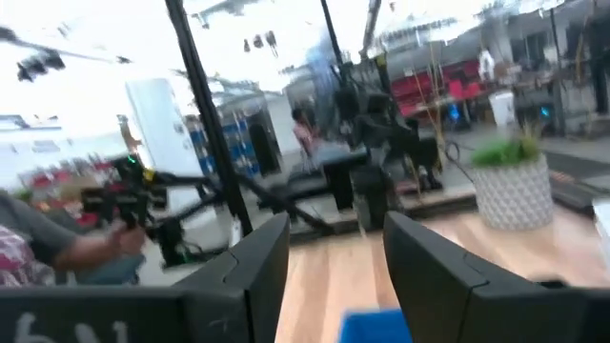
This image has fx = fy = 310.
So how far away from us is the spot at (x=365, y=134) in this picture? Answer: roughly 2.0 feet
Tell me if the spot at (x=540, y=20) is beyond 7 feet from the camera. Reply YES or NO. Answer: YES
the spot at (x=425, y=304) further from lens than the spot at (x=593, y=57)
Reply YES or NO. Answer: NO
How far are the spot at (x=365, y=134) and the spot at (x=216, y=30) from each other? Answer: roughly 10.3 feet
